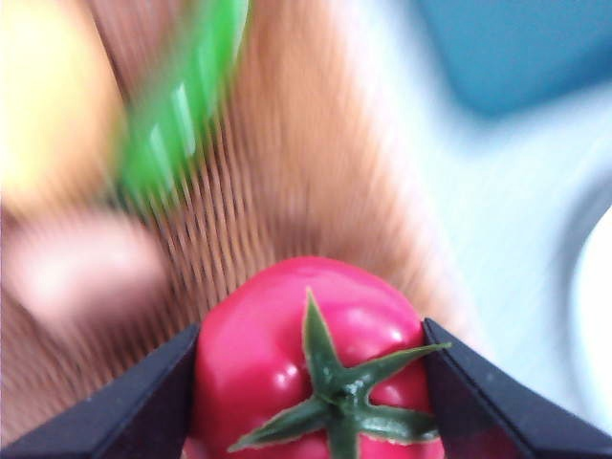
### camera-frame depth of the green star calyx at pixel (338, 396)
0.103 meters from the camera.

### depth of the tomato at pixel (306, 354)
0.106 meters from the camera.

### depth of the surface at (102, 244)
0.178 meters from the camera.

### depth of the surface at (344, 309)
0.115 meters from the camera.

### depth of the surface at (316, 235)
0.227 meters from the camera.

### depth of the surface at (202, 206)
0.225 meters from the camera.

